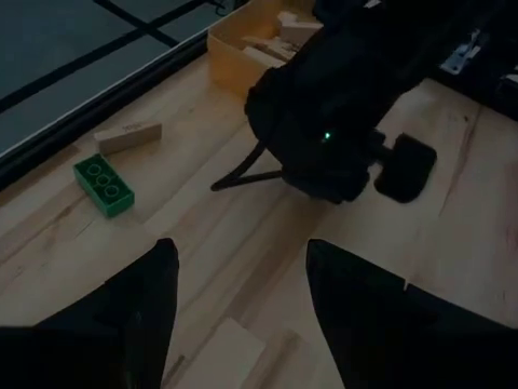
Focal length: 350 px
**Question:** Give me the longest visible dimension of the green block @ (x=103, y=184).
**Answer:** ~7 cm

**Question:** Tell me how wide the green block @ (x=103, y=184) is.
**Answer:** ~3 cm

